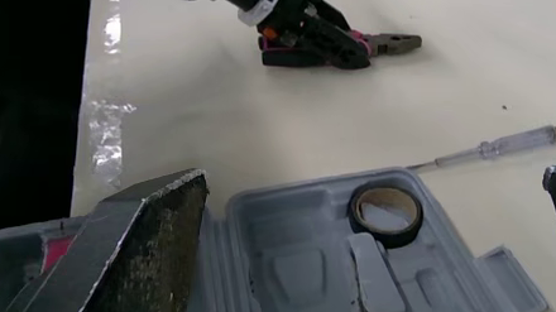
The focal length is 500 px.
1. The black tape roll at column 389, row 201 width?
around 1.7 inches
